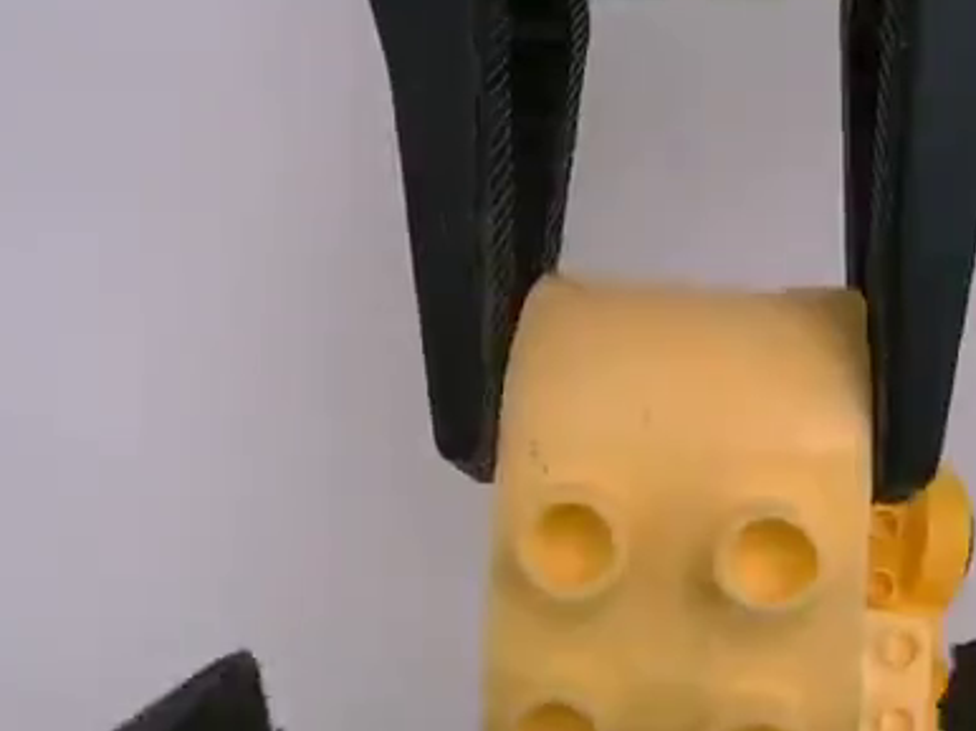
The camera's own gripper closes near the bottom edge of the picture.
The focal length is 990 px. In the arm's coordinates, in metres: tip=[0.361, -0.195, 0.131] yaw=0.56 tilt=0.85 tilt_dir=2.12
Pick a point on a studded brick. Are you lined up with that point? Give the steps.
Studded brick: pixel (668, 648)
Going straight down, the gripper lands at: (610, 701)
Gap right in the picture ≈ 0.004 m
Gap up in the picture ≈ 0.003 m
Picture right, in the arm's axes = (cos(yaw), sin(yaw)) = (cos(0.56), sin(0.56)) = (0.847, 0.531)
Picture up, in the arm's axes = (-sin(yaw), cos(yaw)) = (-0.531, 0.847)
Move = gap right · picture right + gap up · picture up = 0.004 · (0.847, 0.531) + 0.003 · (-0.531, 0.847) = (0.002, 0.005) m
Goal = tip + move = (0.361, -0.195) + (0.002, 0.005) = (0.363, -0.190) m
Distance to move = √(0.002² + 0.005²) = 0.005 m
Lined up (within 0.02 m)? 0.005 < 0.02, so yes
